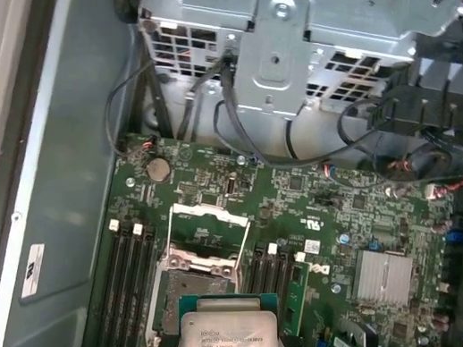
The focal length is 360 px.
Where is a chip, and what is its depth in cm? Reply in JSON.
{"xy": [359, 200], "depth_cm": 31.5}
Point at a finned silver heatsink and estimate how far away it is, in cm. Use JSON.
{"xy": [383, 276], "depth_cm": 30.2}
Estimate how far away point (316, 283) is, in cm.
31.1
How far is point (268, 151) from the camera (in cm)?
33.1
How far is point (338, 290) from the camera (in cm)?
30.9
